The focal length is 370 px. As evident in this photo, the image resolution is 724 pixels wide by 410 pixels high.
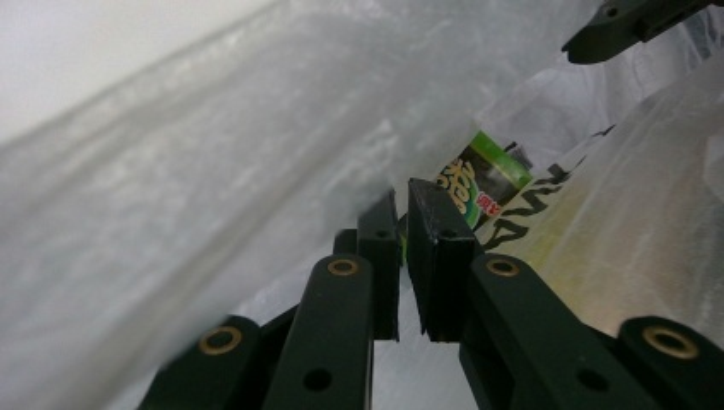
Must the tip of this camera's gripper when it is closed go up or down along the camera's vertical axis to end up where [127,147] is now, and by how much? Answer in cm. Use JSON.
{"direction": "up", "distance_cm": 3.1}

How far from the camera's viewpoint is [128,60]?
194mm

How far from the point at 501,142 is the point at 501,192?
51 mm

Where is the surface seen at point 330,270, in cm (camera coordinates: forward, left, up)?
(7.3, 0.6, -1.3)

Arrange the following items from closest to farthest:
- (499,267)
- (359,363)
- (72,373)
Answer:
(359,363), (499,267), (72,373)

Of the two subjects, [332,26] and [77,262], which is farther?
[332,26]

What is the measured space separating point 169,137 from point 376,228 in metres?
0.159

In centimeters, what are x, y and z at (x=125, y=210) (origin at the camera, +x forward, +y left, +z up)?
(18.4, 11.8, -0.3)

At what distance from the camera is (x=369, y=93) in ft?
0.791

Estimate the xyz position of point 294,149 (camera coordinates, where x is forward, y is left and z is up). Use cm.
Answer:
(21.9, 4.0, 3.3)

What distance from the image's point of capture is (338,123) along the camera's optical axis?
0.232m

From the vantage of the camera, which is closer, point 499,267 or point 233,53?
point 499,267

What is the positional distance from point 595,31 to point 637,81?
0.296 meters

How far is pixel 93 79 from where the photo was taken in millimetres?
185

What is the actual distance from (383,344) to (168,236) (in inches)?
4.88

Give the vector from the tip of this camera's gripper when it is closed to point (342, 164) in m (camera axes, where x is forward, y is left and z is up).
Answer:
(0.117, 0.022, 0.027)

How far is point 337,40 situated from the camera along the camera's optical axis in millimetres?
242

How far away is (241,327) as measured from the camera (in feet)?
0.204

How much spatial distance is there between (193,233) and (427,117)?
0.163m

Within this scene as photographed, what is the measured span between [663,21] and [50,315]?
261mm

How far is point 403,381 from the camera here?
0.632 ft

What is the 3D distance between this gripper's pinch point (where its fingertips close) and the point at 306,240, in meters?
0.114

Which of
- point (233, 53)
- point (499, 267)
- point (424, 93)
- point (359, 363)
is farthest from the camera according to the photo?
point (424, 93)

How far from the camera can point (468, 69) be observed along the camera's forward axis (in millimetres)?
269

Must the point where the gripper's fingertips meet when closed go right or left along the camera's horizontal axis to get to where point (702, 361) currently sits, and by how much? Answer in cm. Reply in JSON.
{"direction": "right", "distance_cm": 3.9}

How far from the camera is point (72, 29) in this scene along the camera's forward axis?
0.621 feet

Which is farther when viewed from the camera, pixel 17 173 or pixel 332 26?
pixel 332 26
